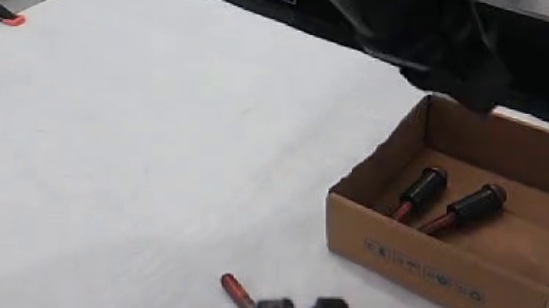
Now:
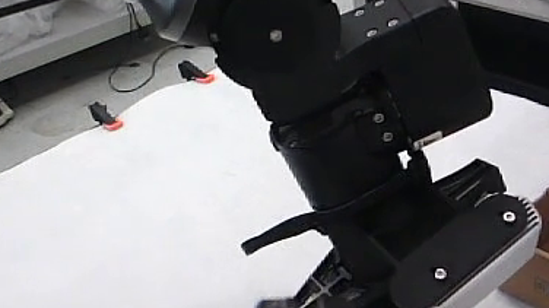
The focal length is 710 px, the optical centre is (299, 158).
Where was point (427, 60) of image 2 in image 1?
moved
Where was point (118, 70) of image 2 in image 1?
out of view
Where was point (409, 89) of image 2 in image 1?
moved
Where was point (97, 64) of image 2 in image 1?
out of view
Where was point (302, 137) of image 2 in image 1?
moved
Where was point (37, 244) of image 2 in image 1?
out of view
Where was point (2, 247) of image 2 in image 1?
out of view
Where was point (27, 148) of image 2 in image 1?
out of view
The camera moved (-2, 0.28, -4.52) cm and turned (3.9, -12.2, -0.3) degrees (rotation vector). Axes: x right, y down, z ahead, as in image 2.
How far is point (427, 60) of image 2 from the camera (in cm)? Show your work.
Same point in image 1: it moved, so can't triangulate
Estimated depth ≈ 35.0 cm
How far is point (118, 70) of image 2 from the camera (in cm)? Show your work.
Same point in image 1: out of view, so can't triangulate
Estimated depth ≈ 282.8 cm
